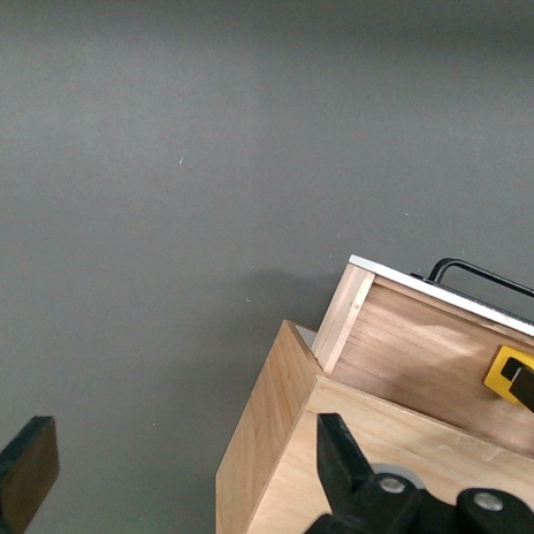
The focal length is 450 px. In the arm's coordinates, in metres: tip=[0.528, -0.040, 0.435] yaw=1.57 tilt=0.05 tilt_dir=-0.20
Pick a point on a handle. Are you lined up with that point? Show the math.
Handle: at (439, 275)
Spot straight below the gripper: (212, 275)
Offset right in the picture ≈ 0.229 m
Offset up in the picture ≈ 0.019 m
Picture right, in the arm's axes = (cos(yaw), sin(yaw)) = (cos(1.57), sin(1.57)) = (0.001, 1.000)
Picture up, in the arm's axes = (-sin(yaw), cos(yaw)) = (-1.000, 0.001)
Move = offset right · picture right + offset up · picture up = 0.229 · (0.001, 1.000) + 0.019 · (-1.000, 0.001) = (-0.019, 0.229) m
Target = tip + move = (0.528, -0.040) + (-0.019, 0.229) = (0.509, 0.189) m
Distance to move = √((-0.019)² + 0.229²) = 0.230 m
Lined up (within 0.02 m)? 0.230 ≥ 0.02, so no
